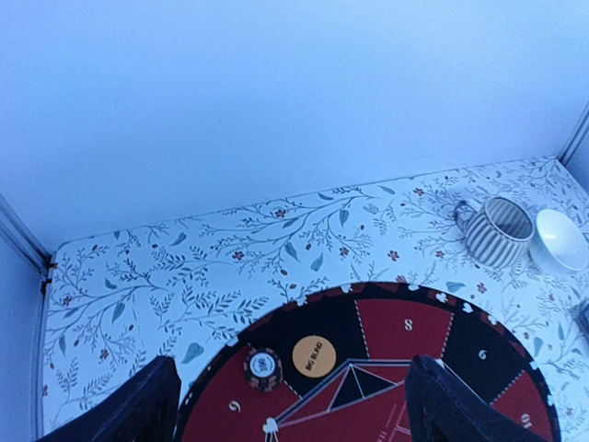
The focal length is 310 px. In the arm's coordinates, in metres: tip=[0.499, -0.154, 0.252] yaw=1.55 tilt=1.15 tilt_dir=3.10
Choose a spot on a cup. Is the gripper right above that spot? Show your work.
Cup: pixel (491, 221)
Going straight down, the gripper lands at: (285, 419)
Error right in the picture ≈ 0.272 m
Error up in the picture ≈ 0.208 m
Picture right, in the arm's axes = (cos(yaw), sin(yaw)) = (cos(1.55), sin(1.55)) = (0.021, 1.000)
Picture up, in the arm's axes = (-sin(yaw), cos(yaw)) = (-1.000, 0.021)
Move = error right × picture right + error up × picture up = 0.272 × (0.021, 1.000) + 0.208 × (-1.000, 0.021) = (-0.202, 0.276) m
New position = tip + move = (0.499, -0.154) + (-0.202, 0.276) = (0.297, 0.122) m
Length of the move = √((-0.202)² + 0.276²) = 0.342 m
Lined up (within 0.02 m)? 0.342 ≥ 0.02, so no
